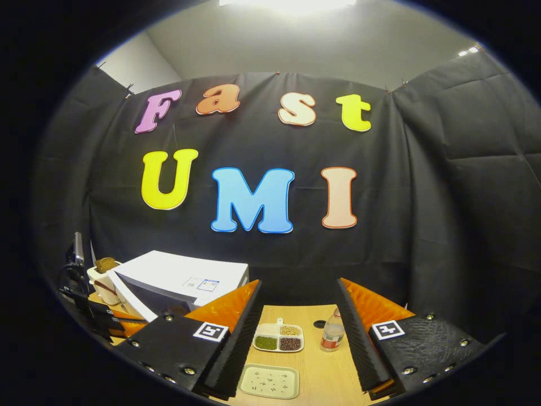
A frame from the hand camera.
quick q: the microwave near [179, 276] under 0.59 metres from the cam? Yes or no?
Yes
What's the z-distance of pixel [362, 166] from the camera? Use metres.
0.733 metres
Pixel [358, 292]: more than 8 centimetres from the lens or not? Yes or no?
Yes
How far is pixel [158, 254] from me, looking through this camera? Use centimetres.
57.0 centimetres
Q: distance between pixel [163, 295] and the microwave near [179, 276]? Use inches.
3.8 inches
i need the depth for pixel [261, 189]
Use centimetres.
74.3 centimetres
